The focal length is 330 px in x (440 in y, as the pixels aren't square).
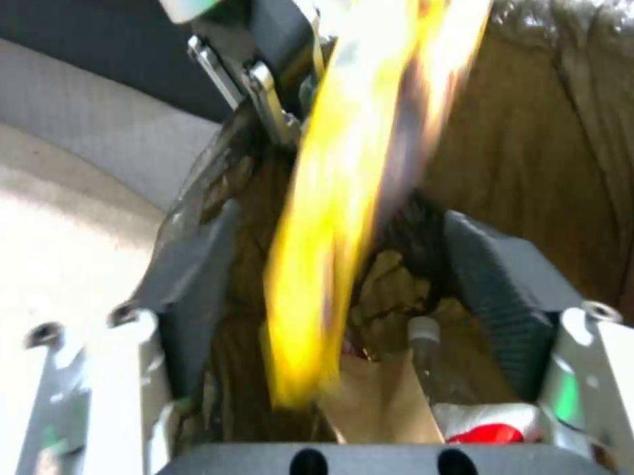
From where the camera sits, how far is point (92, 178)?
653mm

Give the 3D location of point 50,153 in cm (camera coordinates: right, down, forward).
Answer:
(-53.6, -12.7, 65.2)

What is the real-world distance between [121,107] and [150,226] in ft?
0.61

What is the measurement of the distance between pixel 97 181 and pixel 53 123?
0.12 m

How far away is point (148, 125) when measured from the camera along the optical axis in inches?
24.49

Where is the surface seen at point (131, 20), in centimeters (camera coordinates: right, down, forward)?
(-31.7, -28.0, 55.6)

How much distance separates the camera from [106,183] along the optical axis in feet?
2.14

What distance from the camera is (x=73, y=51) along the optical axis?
586 millimetres

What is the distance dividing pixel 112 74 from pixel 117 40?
4.8cm

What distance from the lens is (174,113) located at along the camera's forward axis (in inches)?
23.64

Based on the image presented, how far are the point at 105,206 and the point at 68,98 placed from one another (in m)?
0.18

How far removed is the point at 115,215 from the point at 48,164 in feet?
0.57

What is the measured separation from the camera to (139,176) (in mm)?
669

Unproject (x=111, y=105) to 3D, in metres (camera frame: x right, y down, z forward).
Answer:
(-0.391, -0.188, 0.617)

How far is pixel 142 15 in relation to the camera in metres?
0.55

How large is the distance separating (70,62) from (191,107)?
0.774 ft

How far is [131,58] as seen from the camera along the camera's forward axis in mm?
576

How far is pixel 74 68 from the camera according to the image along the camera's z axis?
0.60m
